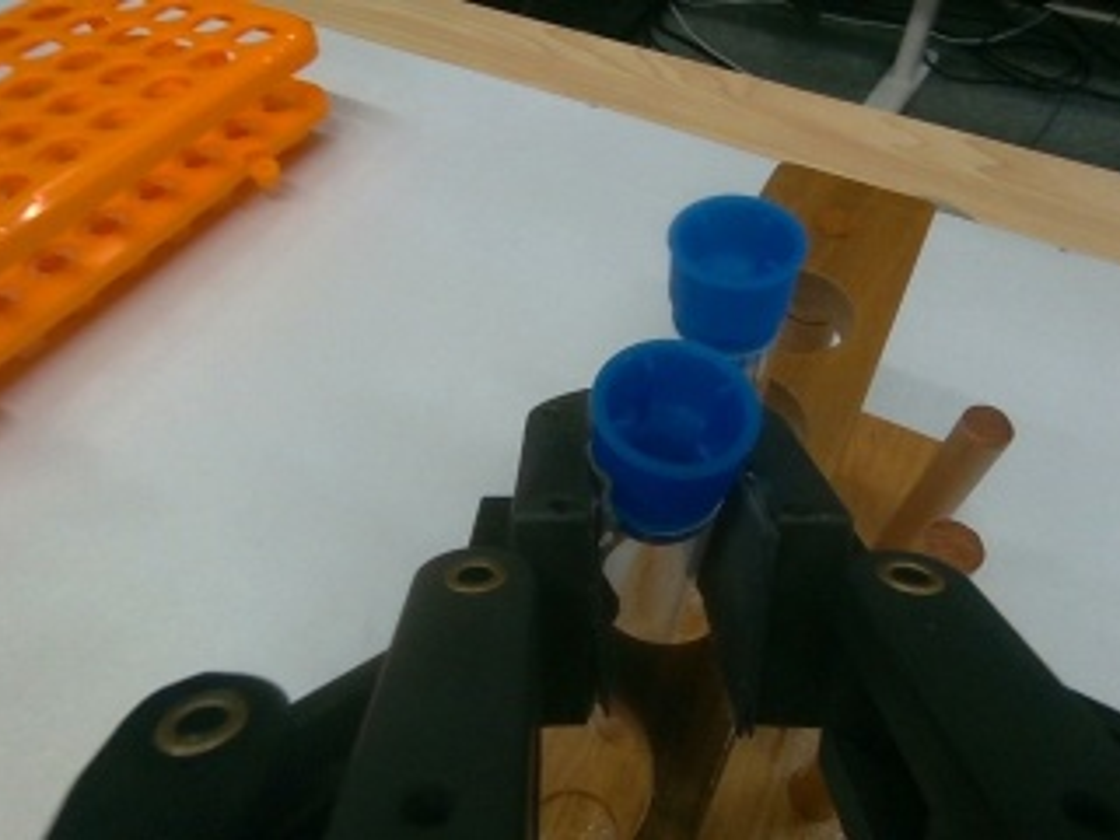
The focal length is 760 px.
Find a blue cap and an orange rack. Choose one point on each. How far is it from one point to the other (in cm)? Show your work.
Blue cap: at (673, 404), depth ≈ 8.3 cm
Orange rack: at (47, 141), depth ≈ 24.6 cm
Gap across the image ≈ 20.3 cm
Depth gap = 24.6 - 8.3 = 16.3 cm
Distance = √(gap across the image² + depth gap²) = √(20.3² + 16.3²) = 26.0 cm
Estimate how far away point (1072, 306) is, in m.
0.260
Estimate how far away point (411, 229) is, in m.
0.292
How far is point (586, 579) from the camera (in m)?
0.076
